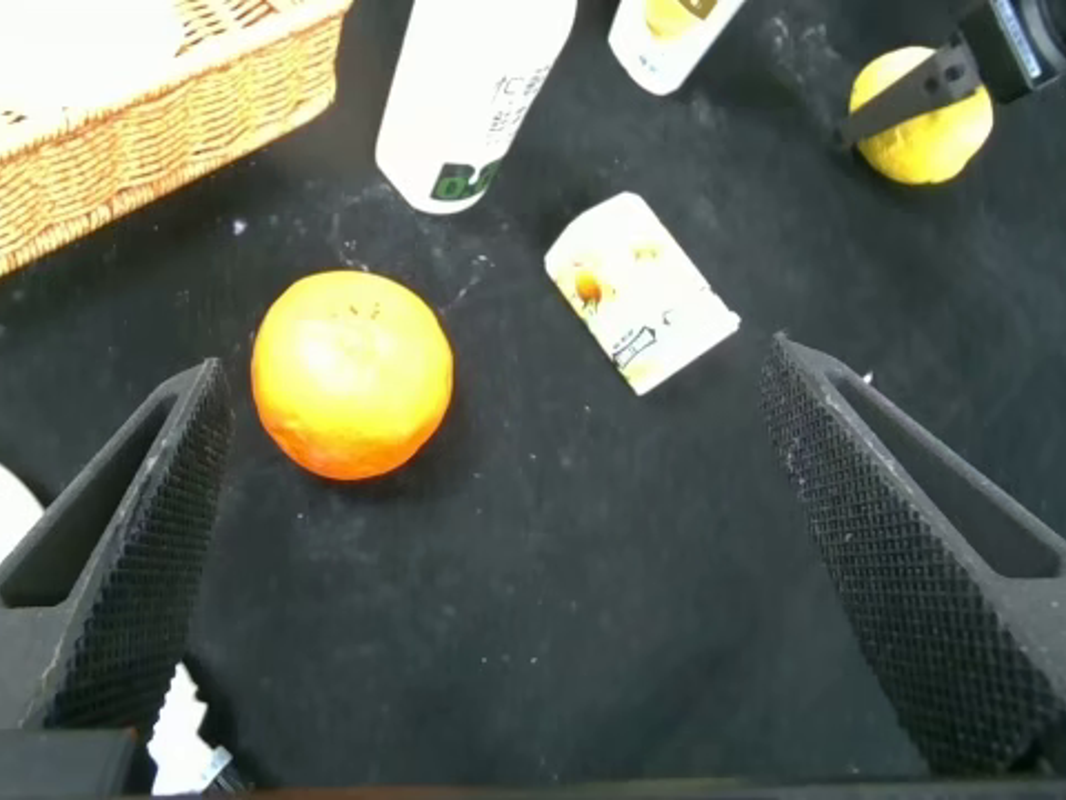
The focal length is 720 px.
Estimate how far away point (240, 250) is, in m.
0.31
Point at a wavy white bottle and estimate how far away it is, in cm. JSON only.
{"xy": [483, 45], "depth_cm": 25.7}
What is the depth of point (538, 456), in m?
0.31
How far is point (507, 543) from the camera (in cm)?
29.4
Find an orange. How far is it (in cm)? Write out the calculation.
Position in the image: (349, 345)
Endpoints: (352, 272), (352, 478)
Span in the image = 478 - 272 = 206 px
Physical span: about 7.2 cm
Depth = focal length * physical span / span in the image = 720 * 7.2 / 206 = 25.2 cm
